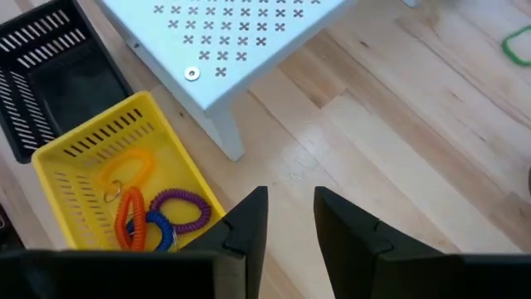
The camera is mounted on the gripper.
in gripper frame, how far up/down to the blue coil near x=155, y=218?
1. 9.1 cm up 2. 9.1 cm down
2.
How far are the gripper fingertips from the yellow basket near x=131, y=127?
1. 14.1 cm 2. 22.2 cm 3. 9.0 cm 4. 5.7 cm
2.
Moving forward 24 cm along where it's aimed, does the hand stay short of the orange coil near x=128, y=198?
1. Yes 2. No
2.
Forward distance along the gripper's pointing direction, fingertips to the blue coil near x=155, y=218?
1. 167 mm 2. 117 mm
2.
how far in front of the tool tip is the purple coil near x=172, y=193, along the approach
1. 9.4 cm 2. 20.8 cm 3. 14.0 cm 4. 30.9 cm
3.
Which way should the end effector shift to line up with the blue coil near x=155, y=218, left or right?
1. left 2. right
1.
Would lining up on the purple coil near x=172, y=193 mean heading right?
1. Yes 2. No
2.
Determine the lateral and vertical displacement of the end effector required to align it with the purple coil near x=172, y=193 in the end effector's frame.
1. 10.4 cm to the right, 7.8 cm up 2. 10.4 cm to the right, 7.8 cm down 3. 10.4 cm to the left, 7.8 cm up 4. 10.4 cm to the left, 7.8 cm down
4.
